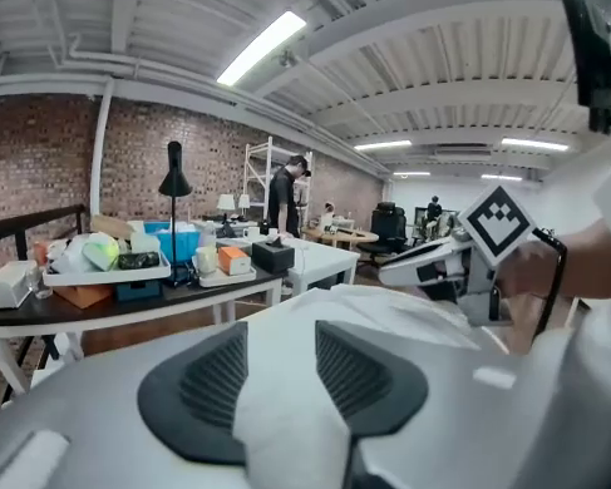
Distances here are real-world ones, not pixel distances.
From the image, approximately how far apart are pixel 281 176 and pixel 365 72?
2.129 meters

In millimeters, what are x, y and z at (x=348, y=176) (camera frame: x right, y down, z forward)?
(1262, -1953, 5295)

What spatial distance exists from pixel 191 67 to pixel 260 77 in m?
1.000

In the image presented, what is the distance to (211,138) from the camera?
2.371m

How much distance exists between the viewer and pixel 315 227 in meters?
2.446

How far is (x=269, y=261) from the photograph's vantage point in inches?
32.72

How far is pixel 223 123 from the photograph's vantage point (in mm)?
2454

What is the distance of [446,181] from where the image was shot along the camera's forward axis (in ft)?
17.011

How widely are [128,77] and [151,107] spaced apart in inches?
21.21

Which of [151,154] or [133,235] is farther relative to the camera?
[151,154]

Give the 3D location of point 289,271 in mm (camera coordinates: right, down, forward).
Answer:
(-73, 124, 868)

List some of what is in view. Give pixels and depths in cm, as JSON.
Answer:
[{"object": "dark side table", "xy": [119, 301], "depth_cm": 40.1}]

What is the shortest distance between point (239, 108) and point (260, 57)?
1612 mm

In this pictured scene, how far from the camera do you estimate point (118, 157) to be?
150.9 centimetres

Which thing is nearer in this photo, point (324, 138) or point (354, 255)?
point (354, 255)

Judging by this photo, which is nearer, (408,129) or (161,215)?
(161,215)

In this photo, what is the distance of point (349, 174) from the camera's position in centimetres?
533.9

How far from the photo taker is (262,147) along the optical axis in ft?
8.474
